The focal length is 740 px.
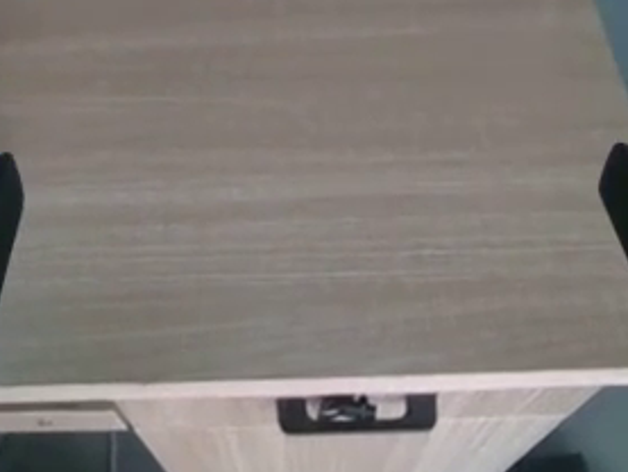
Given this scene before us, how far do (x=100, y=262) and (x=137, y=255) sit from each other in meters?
0.023

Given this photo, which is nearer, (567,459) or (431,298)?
(431,298)

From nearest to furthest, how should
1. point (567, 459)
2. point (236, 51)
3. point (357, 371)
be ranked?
point (357, 371) → point (236, 51) → point (567, 459)

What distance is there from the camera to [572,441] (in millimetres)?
1113

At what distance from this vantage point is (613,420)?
3.708 ft

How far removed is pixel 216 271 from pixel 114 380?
3.45 inches

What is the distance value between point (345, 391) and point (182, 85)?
0.238 m

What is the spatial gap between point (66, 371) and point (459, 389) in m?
0.226

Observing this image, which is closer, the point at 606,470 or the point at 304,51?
the point at 304,51

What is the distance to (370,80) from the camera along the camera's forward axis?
522 mm

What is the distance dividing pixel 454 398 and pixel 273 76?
0.261 metres

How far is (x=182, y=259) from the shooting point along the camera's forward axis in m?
0.450

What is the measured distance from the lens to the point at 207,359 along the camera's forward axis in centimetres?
42.3

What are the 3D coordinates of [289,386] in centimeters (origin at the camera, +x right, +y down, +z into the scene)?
(-1.5, 8.6, 42.8)

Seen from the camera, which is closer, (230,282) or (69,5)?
(230,282)

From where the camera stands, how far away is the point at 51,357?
0.417 m

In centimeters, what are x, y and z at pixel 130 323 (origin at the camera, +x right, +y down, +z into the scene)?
(-10.8, 5.1, 42.9)

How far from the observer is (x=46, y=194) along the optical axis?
46.7 cm

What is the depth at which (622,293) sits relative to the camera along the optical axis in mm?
459

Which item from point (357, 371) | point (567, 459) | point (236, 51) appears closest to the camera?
point (357, 371)

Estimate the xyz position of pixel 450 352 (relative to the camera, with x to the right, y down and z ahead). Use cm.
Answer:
(7.7, 6.6, 43.4)

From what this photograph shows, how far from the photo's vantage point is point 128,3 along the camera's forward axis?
550 millimetres

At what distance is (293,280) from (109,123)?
0.170 metres
